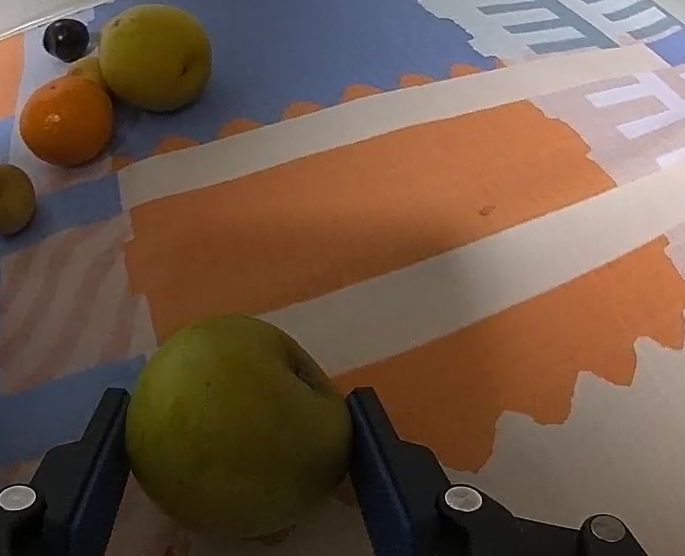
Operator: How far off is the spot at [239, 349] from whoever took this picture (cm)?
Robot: The camera is 9.7 cm from the spot at [239, 349].
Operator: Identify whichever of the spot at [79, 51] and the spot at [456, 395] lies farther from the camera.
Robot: The spot at [79, 51] is further.
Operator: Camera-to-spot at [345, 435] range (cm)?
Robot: The spot at [345, 435] sits about 10.2 cm away.
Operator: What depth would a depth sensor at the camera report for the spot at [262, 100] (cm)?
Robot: 21.4 cm, roughly.
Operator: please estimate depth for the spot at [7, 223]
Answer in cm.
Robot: I'd say 16.2 cm.
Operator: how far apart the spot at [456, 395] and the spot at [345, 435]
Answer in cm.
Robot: Best guess: 4.7 cm.
